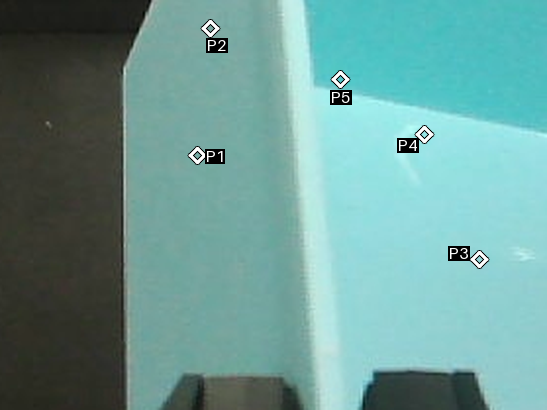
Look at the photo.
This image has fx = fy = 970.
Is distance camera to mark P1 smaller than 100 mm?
nope
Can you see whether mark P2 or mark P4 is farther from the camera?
mark P4
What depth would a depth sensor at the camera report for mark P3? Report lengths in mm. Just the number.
274
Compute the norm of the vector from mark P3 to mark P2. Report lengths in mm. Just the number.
111
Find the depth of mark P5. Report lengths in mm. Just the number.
277
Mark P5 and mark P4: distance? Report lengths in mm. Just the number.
30
